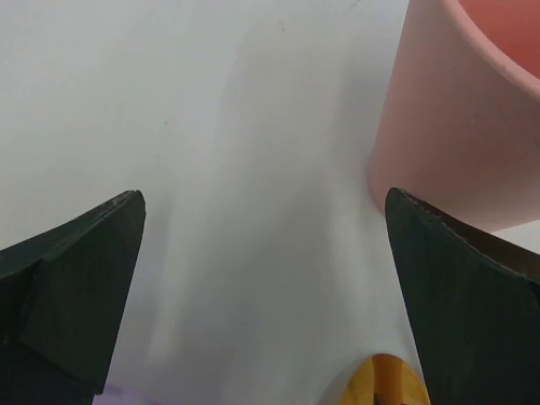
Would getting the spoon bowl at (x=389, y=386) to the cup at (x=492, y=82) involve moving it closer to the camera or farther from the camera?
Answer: closer
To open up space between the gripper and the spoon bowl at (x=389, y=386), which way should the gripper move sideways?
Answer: left
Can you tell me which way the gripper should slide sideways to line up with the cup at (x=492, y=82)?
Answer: right
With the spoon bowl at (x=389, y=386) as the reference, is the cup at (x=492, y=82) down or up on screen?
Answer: up
